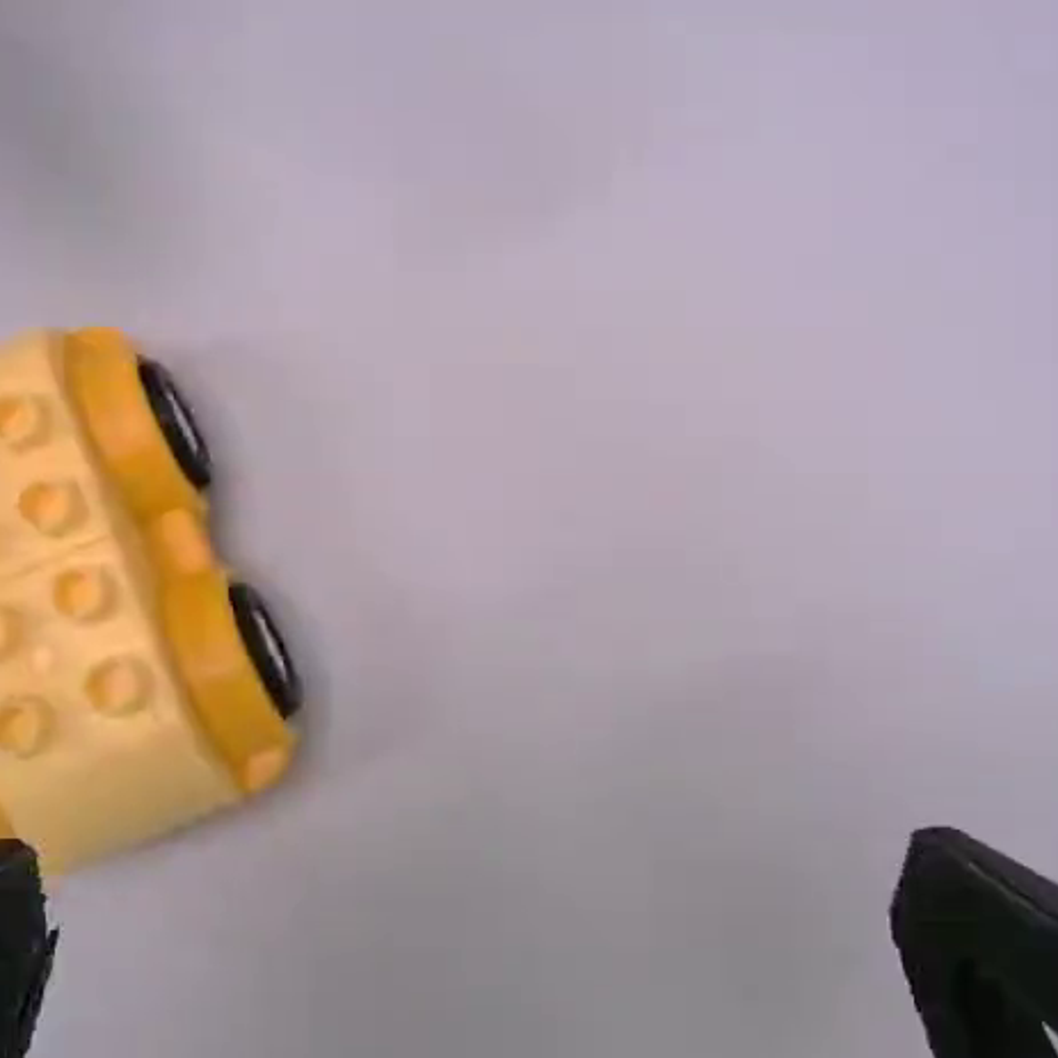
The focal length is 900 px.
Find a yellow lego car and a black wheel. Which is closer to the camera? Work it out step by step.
Yellow lego car: at (26, 483), depth ≈ 14.8 cm
Black wheel: at (170, 407), depth ≈ 17.0 cm
Depths: 14.8 < 17.0
Closer: yellow lego car
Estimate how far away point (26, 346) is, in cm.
15.8
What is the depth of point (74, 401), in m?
0.16
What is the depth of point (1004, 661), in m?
0.19
